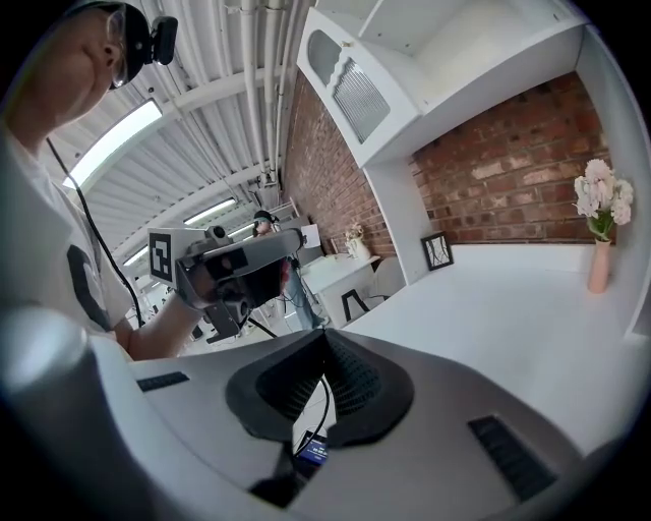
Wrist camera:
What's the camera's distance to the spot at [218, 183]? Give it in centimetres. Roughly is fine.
As far as I can tell, the spot at [218, 183] is 249cm from the camera.

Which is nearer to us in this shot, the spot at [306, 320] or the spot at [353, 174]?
Of the spot at [306, 320] and the spot at [353, 174], the lower depth value goes to the spot at [353, 174].

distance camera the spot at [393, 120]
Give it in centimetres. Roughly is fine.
The depth of the spot at [393, 120] is 30cm.

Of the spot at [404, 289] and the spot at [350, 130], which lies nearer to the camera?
For the spot at [404, 289] versus the spot at [350, 130], closer to the camera is the spot at [350, 130].

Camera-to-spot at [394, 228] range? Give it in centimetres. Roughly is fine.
In camera coordinates, the spot at [394, 228] has a depth of 56cm.

